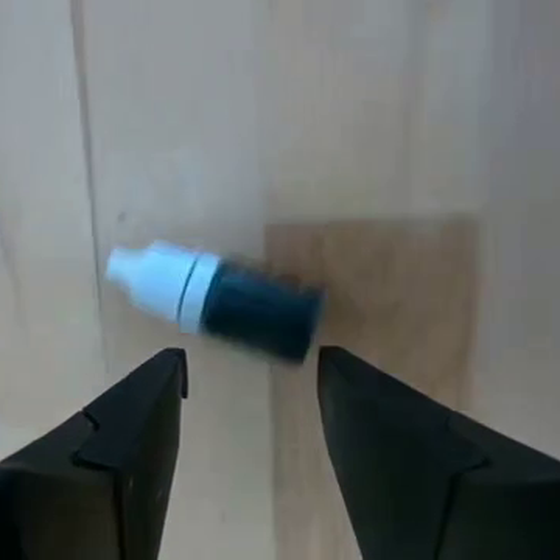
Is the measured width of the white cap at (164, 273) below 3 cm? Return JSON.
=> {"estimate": true}
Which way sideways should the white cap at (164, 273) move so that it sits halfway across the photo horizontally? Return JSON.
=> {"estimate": "right"}
